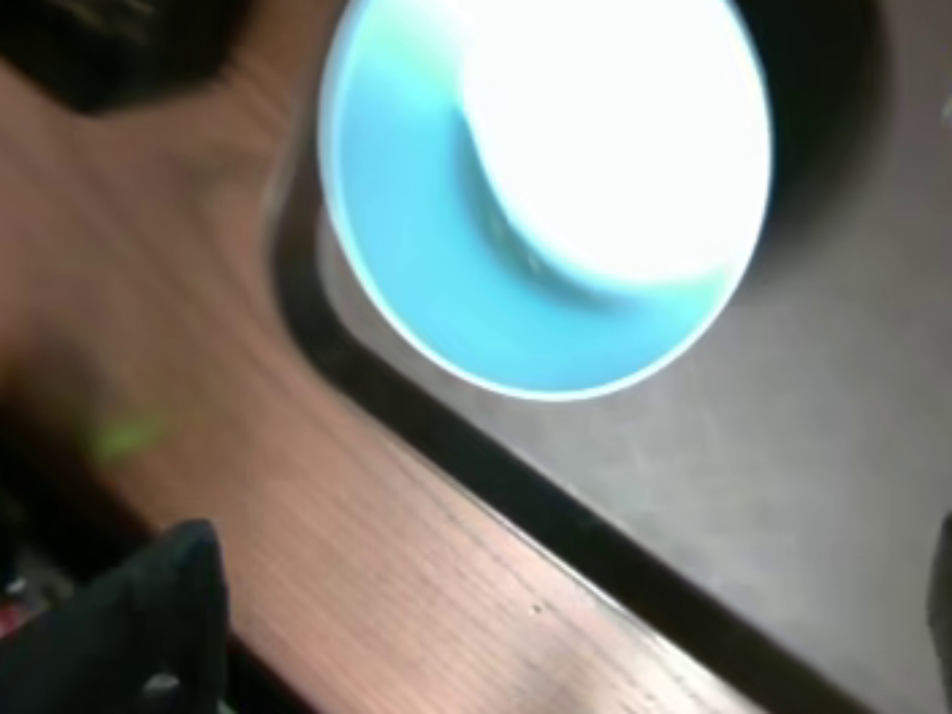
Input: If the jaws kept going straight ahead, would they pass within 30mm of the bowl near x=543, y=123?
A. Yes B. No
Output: A. Yes
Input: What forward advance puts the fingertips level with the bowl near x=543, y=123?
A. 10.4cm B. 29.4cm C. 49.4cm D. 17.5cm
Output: D. 17.5cm
